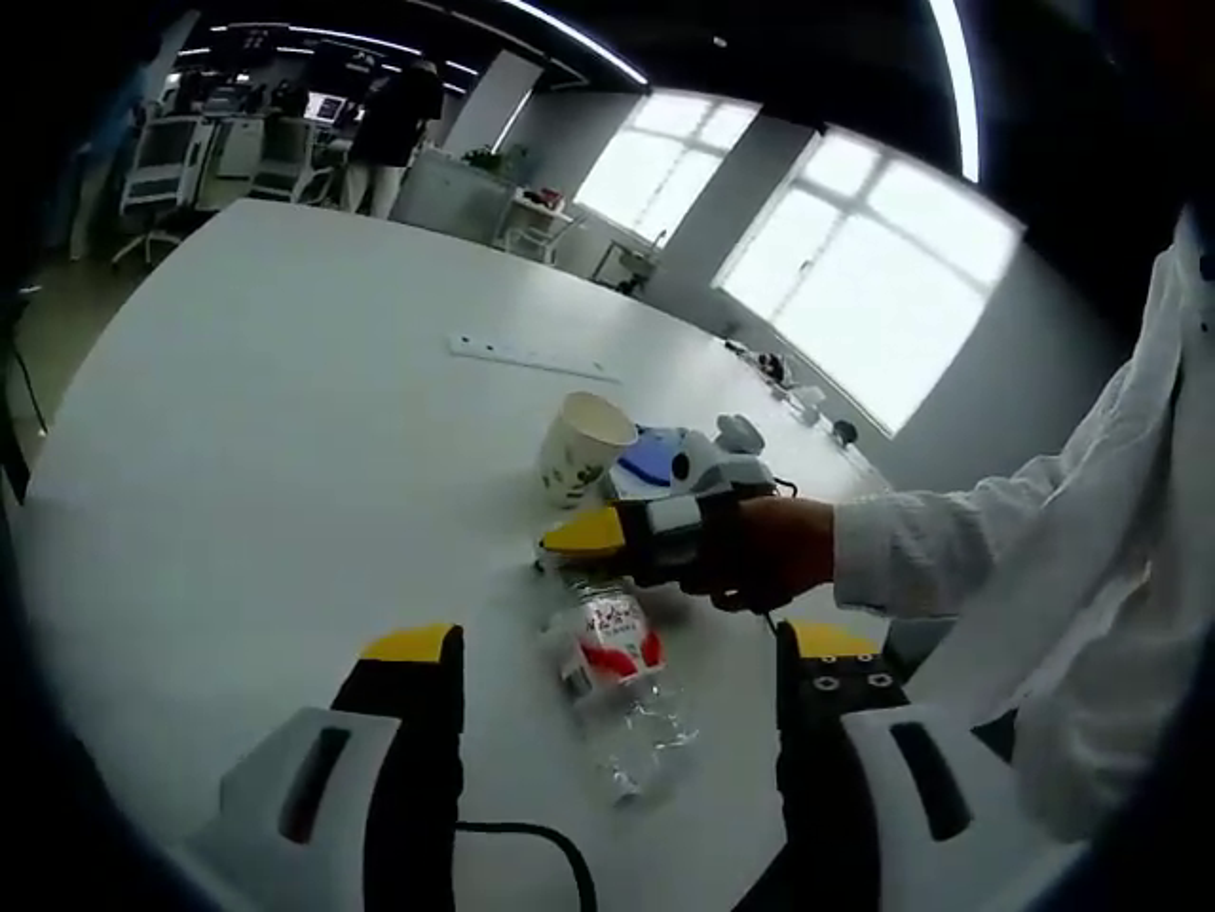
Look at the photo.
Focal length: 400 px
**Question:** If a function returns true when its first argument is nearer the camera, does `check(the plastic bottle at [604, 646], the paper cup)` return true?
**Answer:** yes

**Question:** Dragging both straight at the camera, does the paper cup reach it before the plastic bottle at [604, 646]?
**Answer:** no

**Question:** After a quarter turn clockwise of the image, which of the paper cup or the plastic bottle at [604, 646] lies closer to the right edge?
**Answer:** the paper cup

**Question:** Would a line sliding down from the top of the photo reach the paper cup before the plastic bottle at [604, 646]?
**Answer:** yes

